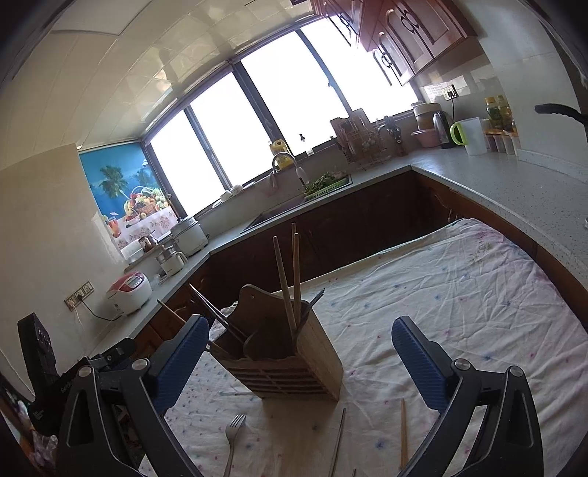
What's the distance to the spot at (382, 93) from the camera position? ~143.1 centimetres
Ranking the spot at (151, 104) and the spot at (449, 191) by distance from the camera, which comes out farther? the spot at (151, 104)
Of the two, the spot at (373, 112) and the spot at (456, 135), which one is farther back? the spot at (373, 112)
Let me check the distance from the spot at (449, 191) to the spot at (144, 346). ~147.4 centimetres
